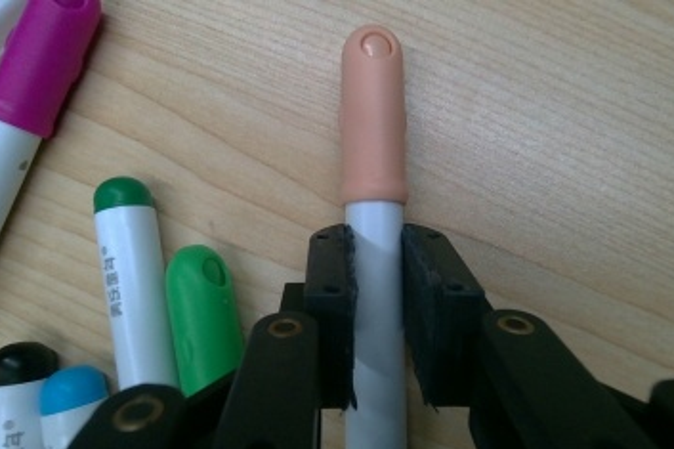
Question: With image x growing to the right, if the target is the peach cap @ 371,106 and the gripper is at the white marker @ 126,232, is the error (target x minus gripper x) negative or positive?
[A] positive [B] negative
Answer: A

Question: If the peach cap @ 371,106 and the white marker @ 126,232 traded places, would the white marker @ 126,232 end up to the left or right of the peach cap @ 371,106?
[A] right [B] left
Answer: A

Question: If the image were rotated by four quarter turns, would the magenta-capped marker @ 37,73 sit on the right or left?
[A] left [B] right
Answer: A

